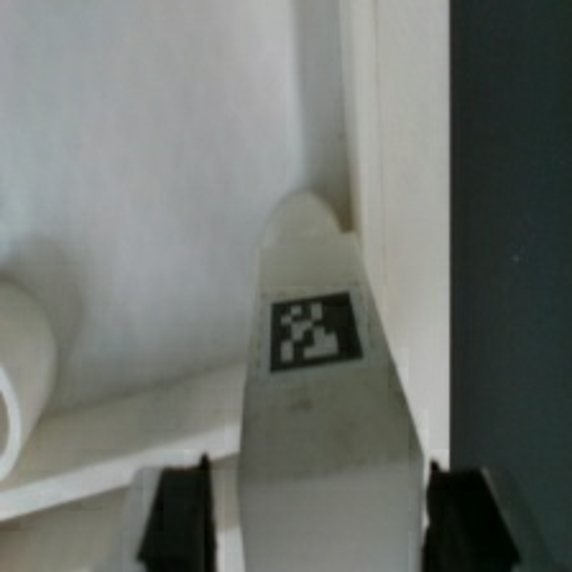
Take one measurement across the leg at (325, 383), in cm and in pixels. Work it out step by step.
Real size: about 2.9 cm
Edge pixels: (248, 383), (399, 383)
Size in pixels = 399 - 248 = 151 px
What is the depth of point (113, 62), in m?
0.141
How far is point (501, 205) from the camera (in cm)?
16.0
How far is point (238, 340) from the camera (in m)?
0.167
